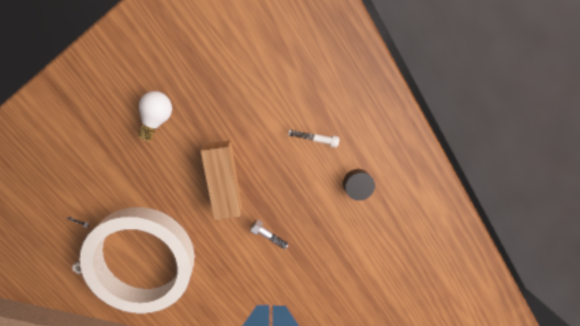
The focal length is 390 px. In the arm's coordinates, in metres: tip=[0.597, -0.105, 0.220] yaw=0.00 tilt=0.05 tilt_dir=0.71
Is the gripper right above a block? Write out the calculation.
Block: at (221, 179)
Where the gripper would land: (263, 167)
Offset right in the image ≈ -0.034 m
Offset up in the image ≈ -0.002 m
Image right, in the arm's axes = (cos(yaw), sin(yaw)) = (cos(0.00), sin(0.00)) = (1.000, 0.000)
Image up, in the arm's axes = (-sin(yaw), cos(yaw)) = (0.000, 1.000)
Move = offset right × image right + offset up × image up = -0.034 × (1.000, 0.000) + (-0.002) × (0.000, 1.000) = (-0.034, -0.002) m
Goal = tip + move = (0.597, -0.105) + (-0.034, -0.002) = (0.563, -0.107) m
Length of the move = √((-0.034)² + (-0.002)²) = 0.034 m
Lined up (within 0.02 m)? 0.034 ≥ 0.02, so no
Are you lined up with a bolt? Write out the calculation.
Bolt: at (315, 138)
Where the gripper would land: (263, 167)
Offset right in the image ≈ 0.044 m
Offset up in the image ≈ 0.027 m
Image right, in the arm's axes = (cos(yaw), sin(yaw)) = (cos(0.00), sin(0.00)) = (1.000, 0.000)
Image up, in the arm's axes = (-sin(yaw), cos(yaw)) = (0.000, 1.000)
Move = offset right × image right + offset up × image up = 0.044 × (1.000, 0.000) + 0.027 × (0.000, 1.000) = (0.044, 0.027) m
Goal = tip + move = (0.597, -0.105) + (0.044, 0.027) = (0.641, -0.078) m
Length of the move = √(0.044² + 0.027²) = 0.052 m
Lined up (within 0.02 m)? 0.052 ≥ 0.02, so no
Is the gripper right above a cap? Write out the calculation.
Cap: at (358, 184)
Where the gripper would land: (263, 167)
Offset right in the image ≈ 0.082 m
Offset up in the image ≈ -0.012 m
Image right, in the arm's axes = (cos(yaw), sin(yaw)) = (cos(0.00), sin(0.00)) = (1.000, 0.000)
Image up, in the arm's axes = (-sin(yaw), cos(yaw)) = (0.000, 1.000)
Move = offset right × image right + offset up × image up = 0.082 × (1.000, 0.000) + (-0.012) × (0.000, 1.000) = (0.082, -0.012) m
Goal = tip + move = (0.597, -0.105) + (0.082, -0.012) = (0.679, -0.117) m
Length of the move = √(0.082² + (-0.012)²) = 0.083 m
Lined up (within 0.02 m)? 0.083 ≥ 0.02, so no
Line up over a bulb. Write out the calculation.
Bulb: at (153, 113)
Where the gripper would land: (263, 167)
Offset right in the image ≈ -0.085 m
Offset up in the image ≈ 0.049 m
Image right, in the arm's axes = (cos(yaw), sin(yaw)) = (cos(0.00), sin(0.00)) = (1.000, 0.000)
Image up, in the arm's axes = (-sin(yaw), cos(yaw)) = (0.000, 1.000)
Move = offset right × image right + offset up × image up = -0.085 × (1.000, 0.000) + 0.049 × (0.000, 1.000) = (-0.085, 0.049) m
Goal = tip + move = (0.597, -0.105) + (-0.085, 0.049) = (0.512, -0.056) m
Length of the move = √((-0.085)² + 0.049²) = 0.098 m
Already lined up (within 0.02 m)? 0.098 ≥ 0.02, so no
